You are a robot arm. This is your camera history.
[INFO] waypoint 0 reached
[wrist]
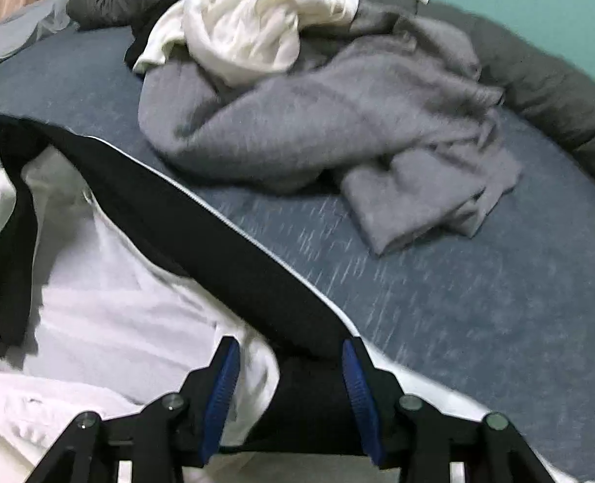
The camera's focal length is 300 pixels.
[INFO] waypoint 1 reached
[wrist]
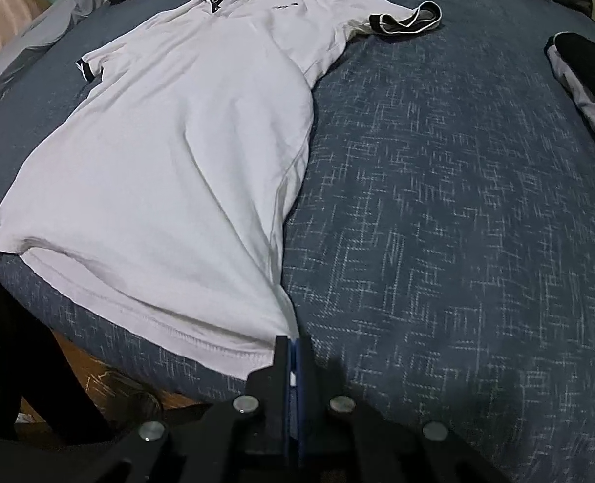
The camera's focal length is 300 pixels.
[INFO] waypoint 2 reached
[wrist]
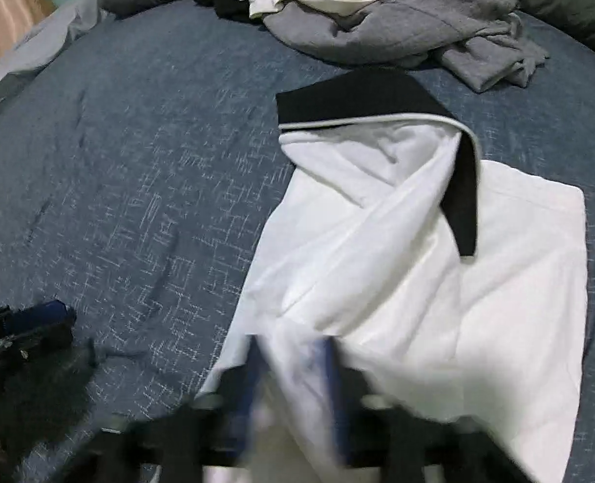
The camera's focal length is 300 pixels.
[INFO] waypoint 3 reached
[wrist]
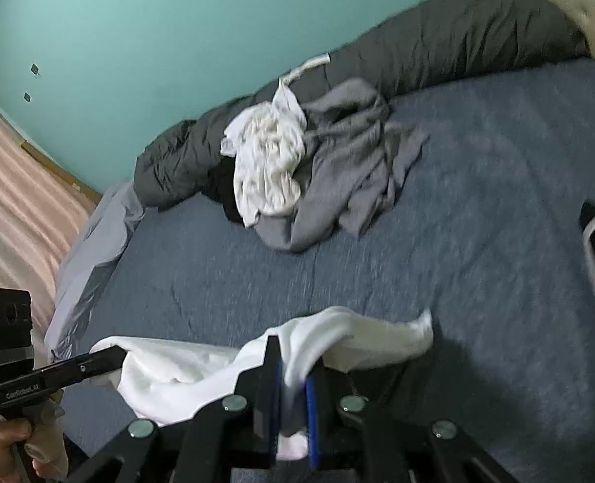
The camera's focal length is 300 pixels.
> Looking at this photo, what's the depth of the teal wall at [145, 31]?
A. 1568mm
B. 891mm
B.
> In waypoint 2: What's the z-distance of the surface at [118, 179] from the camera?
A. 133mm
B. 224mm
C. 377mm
B.
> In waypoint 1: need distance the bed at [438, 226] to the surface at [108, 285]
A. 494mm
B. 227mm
B.
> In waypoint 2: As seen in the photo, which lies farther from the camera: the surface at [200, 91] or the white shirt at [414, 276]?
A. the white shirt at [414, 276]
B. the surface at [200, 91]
B.
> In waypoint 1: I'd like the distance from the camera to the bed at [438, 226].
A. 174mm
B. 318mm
A.
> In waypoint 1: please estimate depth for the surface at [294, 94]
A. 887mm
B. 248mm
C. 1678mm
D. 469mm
B.
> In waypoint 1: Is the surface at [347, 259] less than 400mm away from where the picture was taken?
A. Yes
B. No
A.
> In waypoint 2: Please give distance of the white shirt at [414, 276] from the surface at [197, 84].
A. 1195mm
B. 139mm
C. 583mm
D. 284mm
D.
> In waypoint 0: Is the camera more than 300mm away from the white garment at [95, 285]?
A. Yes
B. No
B.
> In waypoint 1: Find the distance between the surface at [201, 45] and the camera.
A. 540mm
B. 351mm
B.
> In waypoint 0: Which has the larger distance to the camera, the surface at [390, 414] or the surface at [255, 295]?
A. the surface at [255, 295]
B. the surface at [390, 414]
A.
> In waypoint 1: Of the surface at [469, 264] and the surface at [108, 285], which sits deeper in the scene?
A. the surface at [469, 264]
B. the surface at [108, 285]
B.
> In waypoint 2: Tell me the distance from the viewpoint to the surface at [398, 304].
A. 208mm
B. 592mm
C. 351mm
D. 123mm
D.
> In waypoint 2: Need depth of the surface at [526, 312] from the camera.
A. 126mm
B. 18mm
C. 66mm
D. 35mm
A.
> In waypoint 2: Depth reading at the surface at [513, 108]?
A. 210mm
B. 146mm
A.
